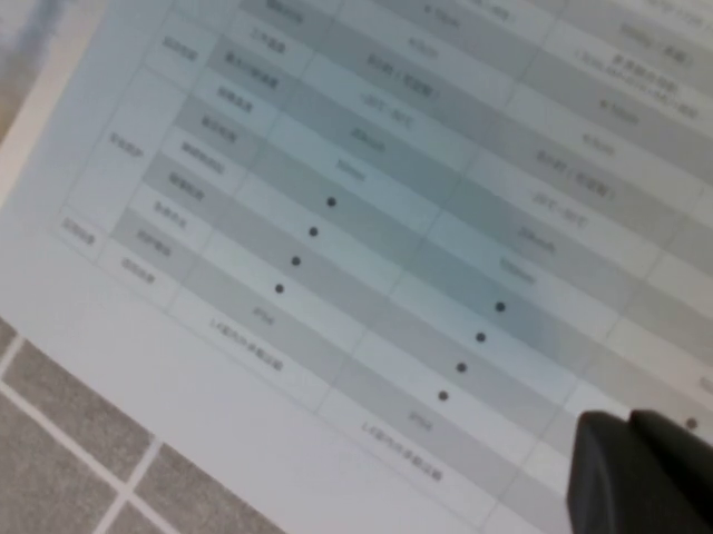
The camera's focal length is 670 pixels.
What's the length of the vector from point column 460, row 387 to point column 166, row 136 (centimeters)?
Just about 10.2 cm.
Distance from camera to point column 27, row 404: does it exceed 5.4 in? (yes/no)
yes
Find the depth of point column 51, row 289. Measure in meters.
The depth is 0.188 m.
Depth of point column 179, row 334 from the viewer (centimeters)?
Estimated at 17.9 cm.
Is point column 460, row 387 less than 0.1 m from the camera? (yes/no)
no
